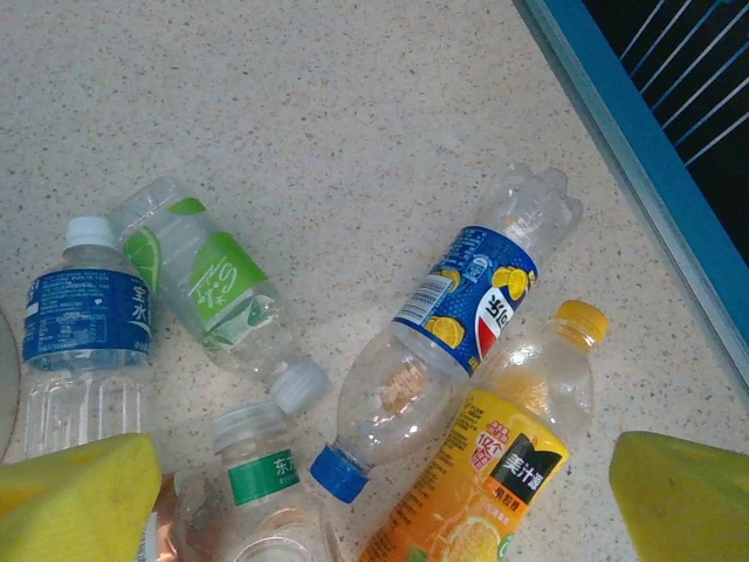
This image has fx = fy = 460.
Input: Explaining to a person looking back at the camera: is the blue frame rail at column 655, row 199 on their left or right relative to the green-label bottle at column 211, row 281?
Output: left
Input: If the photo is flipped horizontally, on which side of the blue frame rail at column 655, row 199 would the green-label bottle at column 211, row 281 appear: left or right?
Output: right
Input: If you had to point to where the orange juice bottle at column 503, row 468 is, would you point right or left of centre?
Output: right
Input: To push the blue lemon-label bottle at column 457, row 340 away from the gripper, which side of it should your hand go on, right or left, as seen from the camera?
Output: left
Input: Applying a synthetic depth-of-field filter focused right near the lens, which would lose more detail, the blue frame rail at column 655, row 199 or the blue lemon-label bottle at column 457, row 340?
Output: the blue frame rail
